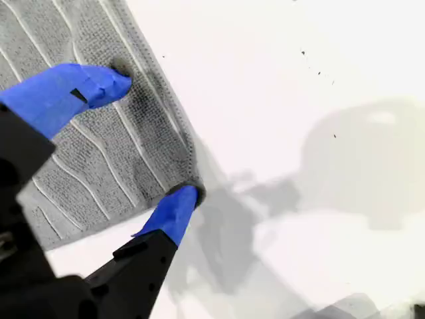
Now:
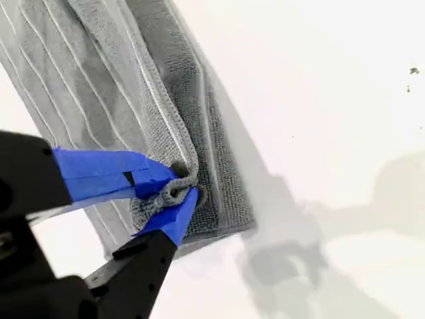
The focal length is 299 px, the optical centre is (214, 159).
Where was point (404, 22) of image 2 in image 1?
out of view
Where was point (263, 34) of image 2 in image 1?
out of view
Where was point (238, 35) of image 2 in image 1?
out of view
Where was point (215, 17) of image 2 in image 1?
out of view
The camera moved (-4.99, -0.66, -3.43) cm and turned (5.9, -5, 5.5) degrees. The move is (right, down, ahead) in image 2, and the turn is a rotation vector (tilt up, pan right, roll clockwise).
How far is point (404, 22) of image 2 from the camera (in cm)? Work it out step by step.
Match in image 1: out of view, so can't triangulate
Depth ≈ 14.9 cm
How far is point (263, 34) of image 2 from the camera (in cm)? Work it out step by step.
Match in image 1: out of view, so can't triangulate
Depth ≈ 18.1 cm
